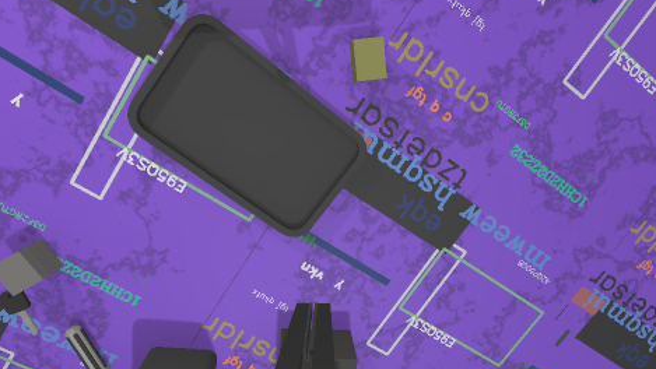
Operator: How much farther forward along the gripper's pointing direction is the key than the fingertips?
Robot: The key is 6.2 inches ahead.
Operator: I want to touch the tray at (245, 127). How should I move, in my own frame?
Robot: 2.8 inches to the left, 2.4 inches up and 7.3 inches forward in the hand's frame.
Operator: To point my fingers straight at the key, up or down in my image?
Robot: The gripper should go down.
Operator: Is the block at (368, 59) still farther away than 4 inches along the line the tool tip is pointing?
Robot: Yep.
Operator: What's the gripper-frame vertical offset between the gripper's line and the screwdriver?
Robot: Target offset 5.8 inches down.
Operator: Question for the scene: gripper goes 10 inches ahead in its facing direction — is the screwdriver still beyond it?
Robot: Nope.
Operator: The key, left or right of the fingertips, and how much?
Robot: That's 11.1 inches to the left.
